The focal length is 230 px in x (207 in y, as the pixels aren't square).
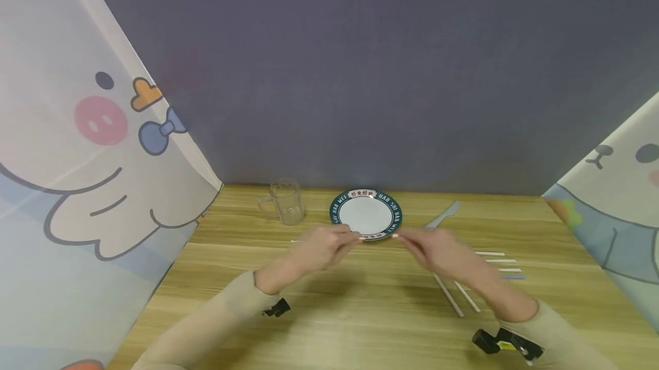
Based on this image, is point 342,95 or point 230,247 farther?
point 342,95

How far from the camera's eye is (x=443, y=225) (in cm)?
62.5

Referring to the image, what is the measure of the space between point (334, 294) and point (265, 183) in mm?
443

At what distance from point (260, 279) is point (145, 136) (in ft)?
1.291

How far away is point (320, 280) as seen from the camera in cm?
51.2

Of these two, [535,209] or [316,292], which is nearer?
[316,292]

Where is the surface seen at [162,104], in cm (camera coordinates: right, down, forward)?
(-37.0, -19.5, 51.0)

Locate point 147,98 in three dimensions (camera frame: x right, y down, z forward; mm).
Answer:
(-369, -193, 466)

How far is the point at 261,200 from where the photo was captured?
0.585 metres

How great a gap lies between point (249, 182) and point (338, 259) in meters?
0.503

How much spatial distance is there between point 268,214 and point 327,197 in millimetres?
190

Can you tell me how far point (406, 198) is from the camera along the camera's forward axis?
2.292 ft

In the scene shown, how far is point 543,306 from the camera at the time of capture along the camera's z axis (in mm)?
319

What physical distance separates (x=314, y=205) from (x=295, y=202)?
0.321 ft

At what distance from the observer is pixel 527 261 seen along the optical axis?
544 mm

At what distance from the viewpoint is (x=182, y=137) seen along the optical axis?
56.9 cm

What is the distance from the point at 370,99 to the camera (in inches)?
28.92

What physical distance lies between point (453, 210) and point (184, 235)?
740 mm

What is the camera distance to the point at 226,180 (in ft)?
2.507

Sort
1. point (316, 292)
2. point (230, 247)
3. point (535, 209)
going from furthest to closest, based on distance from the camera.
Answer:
point (535, 209) → point (230, 247) → point (316, 292)

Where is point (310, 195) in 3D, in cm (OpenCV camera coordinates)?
(-6.4, 3.6, 71.7)

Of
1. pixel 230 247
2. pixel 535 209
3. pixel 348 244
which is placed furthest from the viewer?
pixel 535 209

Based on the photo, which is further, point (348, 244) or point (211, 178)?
point (211, 178)
